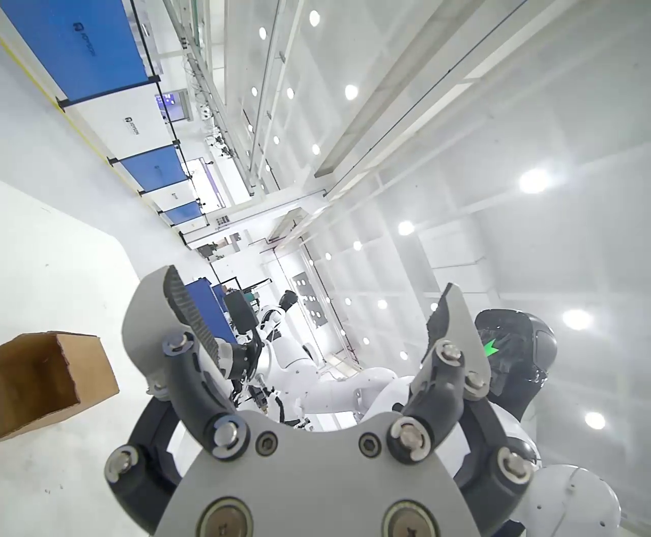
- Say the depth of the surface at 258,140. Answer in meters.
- 6.78 metres or so.
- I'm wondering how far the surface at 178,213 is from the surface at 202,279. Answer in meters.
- Approximately 5.29 metres.
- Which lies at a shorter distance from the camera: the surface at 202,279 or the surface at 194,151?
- I'd say the surface at 202,279.
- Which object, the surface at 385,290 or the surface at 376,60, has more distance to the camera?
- The surface at 385,290.
